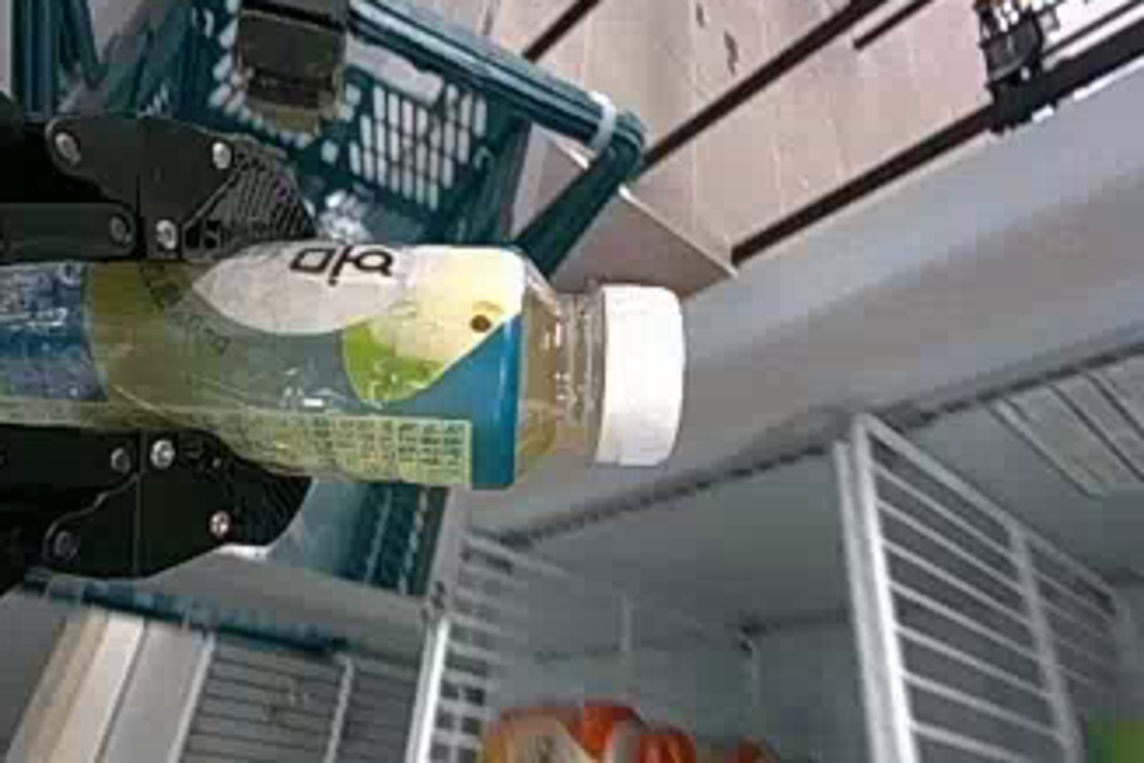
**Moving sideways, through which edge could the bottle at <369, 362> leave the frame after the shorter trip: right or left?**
Left.

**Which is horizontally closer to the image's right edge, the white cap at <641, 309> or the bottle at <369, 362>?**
The white cap.

